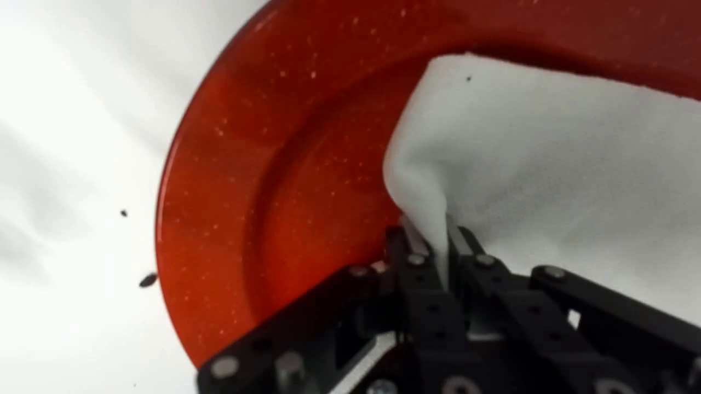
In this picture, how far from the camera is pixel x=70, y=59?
~16.7 centimeters.
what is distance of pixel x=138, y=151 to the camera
~18.3 centimeters.
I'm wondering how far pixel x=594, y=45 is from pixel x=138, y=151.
~19.0 centimeters.
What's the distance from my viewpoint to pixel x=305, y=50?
~13.7 centimeters.
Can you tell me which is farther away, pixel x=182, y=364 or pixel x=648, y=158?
Pixel x=182, y=364.
